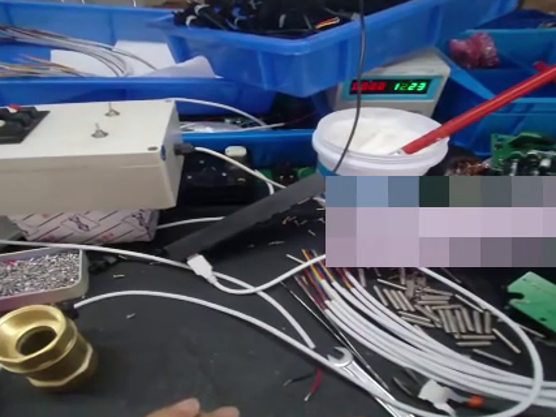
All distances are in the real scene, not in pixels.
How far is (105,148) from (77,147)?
2.1cm

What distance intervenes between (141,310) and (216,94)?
37.8cm

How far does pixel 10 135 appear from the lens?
29.5cm

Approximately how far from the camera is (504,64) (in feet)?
2.202

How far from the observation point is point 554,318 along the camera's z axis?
0.332 metres

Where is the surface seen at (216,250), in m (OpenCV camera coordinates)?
(-0.064, 0.056, 0.401)

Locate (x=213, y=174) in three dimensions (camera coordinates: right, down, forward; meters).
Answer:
(-0.076, -0.051, 0.455)

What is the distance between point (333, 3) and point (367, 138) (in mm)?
221

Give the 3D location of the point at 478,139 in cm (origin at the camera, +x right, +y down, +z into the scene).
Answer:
(23.1, -10.9, 50.1)

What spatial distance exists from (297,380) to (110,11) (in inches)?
27.90

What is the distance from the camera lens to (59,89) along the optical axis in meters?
0.442

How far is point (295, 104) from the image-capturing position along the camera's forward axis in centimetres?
58.4

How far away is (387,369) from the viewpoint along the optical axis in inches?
12.10

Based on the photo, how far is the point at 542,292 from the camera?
0.344 metres

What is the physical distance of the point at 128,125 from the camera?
0.312 meters

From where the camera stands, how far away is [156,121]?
31.9cm
